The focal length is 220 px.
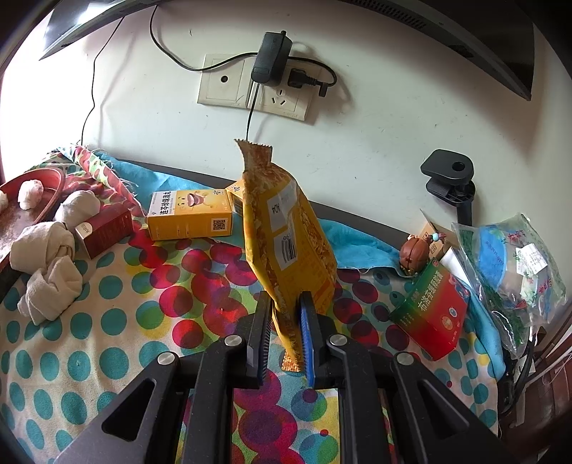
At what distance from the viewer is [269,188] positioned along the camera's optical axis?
106 millimetres

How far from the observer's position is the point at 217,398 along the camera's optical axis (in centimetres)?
4.9

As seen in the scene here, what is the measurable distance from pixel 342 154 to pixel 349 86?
0.340 ft

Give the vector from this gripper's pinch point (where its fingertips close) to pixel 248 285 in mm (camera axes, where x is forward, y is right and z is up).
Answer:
(58, -33, -1)

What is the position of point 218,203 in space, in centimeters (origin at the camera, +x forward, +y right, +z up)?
(21.7, -6.8, 4.1)

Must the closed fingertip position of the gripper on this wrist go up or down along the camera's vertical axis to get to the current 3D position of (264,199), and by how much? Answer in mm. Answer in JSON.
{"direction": "up", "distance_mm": 56}

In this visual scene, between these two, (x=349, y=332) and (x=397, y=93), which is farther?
(x=397, y=93)

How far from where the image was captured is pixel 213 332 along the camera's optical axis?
0.476ft

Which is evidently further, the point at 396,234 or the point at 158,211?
the point at 396,234

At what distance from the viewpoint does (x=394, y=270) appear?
0.248 metres

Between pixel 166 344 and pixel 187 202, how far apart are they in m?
0.141

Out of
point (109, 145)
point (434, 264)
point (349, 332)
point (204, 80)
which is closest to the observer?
point (349, 332)

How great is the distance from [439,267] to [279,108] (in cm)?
29.3

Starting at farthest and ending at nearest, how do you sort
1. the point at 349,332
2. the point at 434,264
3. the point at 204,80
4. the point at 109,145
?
the point at 109,145 > the point at 204,80 > the point at 434,264 > the point at 349,332

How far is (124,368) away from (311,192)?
0.326 meters

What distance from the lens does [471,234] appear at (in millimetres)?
246

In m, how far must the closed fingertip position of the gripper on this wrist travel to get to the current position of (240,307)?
0.055

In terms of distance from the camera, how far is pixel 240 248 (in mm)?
219

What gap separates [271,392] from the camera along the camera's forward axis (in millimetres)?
119

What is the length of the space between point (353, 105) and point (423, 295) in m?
0.254

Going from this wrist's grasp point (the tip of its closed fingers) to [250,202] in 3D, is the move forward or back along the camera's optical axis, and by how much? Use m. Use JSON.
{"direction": "back", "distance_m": 0.037}

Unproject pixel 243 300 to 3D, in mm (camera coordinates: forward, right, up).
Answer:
(173, -34, -47)

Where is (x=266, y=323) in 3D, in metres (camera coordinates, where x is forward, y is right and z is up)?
(0.091, -0.008, -0.035)

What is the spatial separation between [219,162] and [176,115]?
11.8 cm

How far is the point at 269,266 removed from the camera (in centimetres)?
10.2

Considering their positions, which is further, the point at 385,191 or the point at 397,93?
the point at 385,191

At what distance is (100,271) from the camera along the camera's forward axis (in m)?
0.146
